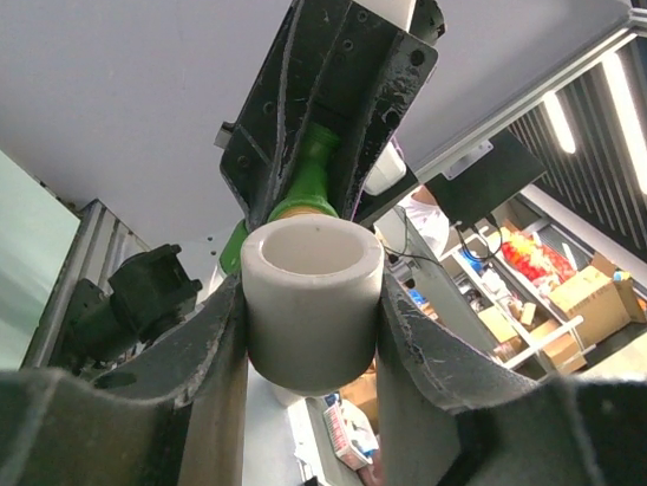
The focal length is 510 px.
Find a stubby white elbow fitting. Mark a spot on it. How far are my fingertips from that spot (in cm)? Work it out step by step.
Where the fingertips would meet: pixel (316, 280), depth ≈ 14.9 cm
Stubby white elbow fitting: pixel (312, 254), depth ≈ 12.9 cm
Ahead = object depth - fingertip depth = 12.9 - 14.9 = -2.0 cm
Right of the fingertips ≈ -0.1 cm
Down from the fingertips ≈ -0.9 cm
Straight-line distance = √(ahead² + right² + down²) = √((-2.0)² + (-0.1)² + (-0.9)²) = 2.2 cm
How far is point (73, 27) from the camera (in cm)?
69.4
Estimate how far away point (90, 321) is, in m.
0.55
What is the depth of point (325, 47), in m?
0.23
